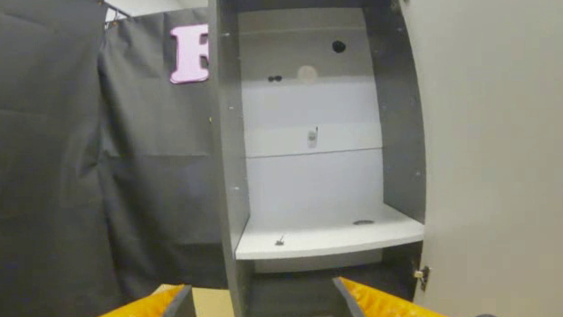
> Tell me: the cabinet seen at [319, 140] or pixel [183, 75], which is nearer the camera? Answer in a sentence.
Of the cabinet seen at [319, 140] and pixel [183, 75], the one in front from the camera's view is the cabinet seen at [319, 140].
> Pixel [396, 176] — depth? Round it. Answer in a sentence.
Along the camera's viewing axis, pixel [396, 176] is 66 centimetres out.
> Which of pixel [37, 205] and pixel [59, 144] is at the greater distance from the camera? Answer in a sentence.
Between pixel [37, 205] and pixel [59, 144], the one lying at greater depth is pixel [59, 144].
